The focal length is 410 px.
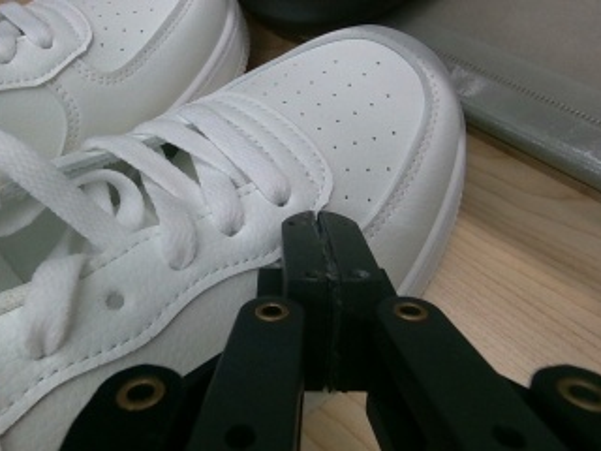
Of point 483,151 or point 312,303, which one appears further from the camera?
point 483,151

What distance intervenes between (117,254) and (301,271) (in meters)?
0.042

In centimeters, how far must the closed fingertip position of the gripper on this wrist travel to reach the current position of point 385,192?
3.0

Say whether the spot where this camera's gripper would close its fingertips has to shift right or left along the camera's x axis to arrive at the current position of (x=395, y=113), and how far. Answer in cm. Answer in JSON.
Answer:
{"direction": "right", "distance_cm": 2.9}

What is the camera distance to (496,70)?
0.200 metres

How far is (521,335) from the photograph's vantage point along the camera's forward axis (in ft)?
0.495

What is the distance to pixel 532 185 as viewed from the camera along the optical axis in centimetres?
17.7

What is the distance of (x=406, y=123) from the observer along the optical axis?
5.53 inches

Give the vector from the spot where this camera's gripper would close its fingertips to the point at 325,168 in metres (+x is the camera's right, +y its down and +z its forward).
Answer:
(0.004, -0.024, 0.015)

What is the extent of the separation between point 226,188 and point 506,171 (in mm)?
131

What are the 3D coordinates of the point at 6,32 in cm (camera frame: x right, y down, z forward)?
(-11.0, -7.2, 14.7)

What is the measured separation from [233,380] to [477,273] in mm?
134

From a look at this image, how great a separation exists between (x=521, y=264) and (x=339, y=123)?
90 millimetres

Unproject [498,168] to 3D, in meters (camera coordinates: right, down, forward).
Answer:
(0.086, -0.025, 0.182)

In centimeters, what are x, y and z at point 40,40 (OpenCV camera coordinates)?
(-9.9, -7.0, 14.9)

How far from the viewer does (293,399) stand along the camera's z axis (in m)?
0.052

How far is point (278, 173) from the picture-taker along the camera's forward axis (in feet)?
0.382

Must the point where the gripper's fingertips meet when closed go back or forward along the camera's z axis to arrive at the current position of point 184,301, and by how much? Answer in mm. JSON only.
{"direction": "back", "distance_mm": 23}

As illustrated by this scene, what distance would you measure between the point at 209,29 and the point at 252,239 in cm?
12.9

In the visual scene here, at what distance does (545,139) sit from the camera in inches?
6.99

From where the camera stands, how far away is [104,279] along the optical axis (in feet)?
0.282

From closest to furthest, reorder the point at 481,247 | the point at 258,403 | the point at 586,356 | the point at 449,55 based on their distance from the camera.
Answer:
1. the point at 258,403
2. the point at 586,356
3. the point at 481,247
4. the point at 449,55

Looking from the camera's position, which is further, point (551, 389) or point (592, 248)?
point (592, 248)

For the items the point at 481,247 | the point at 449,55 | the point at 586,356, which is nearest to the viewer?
the point at 586,356

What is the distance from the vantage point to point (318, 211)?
11.5 centimetres

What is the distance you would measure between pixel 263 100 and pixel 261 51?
0.095m
